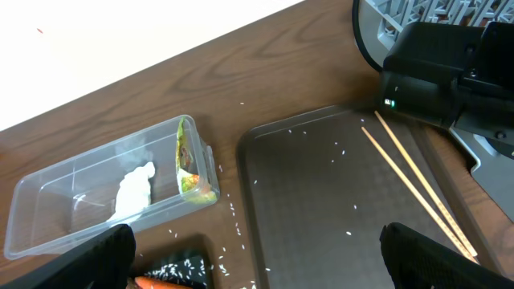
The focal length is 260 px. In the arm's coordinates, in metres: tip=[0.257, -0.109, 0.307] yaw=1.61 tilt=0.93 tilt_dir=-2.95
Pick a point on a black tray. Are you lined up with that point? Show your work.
Black tray: at (306, 193)
Where the gripper would land if lowered straight down: (301, 264)
Gap right in the image: about 0.014 m
Gap up in the image: about 0.104 m
Image right, in the arm's axes = (cos(yaw), sin(yaw)) = (cos(1.61), sin(1.61)) = (-0.039, 0.999)
Image up, in the arm's axes = (-sin(yaw), cos(yaw)) = (-0.999, -0.039)
Move = gap right * image right + gap up * image up = 0.014 * (-0.039, 0.999) + 0.104 * (-0.999, -0.039) = (-0.104, 0.010) m
Goal = tip + move = (0.257, -0.109) + (-0.104, 0.010) = (0.153, -0.099) m
Distance to move = sqrt((-0.104)^2 + 0.010^2) = 0.104 m
Lined up (within 0.02 m)? 0.104 >= 0.02, so no
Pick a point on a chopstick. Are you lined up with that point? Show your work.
Chopstick: at (420, 176)
Where the gripper would land if lowered straight down: (301, 264)
Gap right in the image: about 0.181 m
Gap up in the image: about 0.119 m
Image right, in the arm's axes = (cos(yaw), sin(yaw)) = (cos(1.61), sin(1.61)) = (-0.039, 0.999)
Image up, in the arm's axes = (-sin(yaw), cos(yaw)) = (-0.999, -0.039)
Move = gap right * image right + gap up * image up = 0.181 * (-0.039, 0.999) + 0.119 * (-0.999, -0.039) = (-0.126, 0.176) m
Goal = tip + move = (0.257, -0.109) + (-0.126, 0.176) = (0.131, 0.067) m
Distance to move = sqrt((-0.126)^2 + 0.176^2) = 0.216 m
Lined up (within 0.02 m)? 0.216 >= 0.02, so no
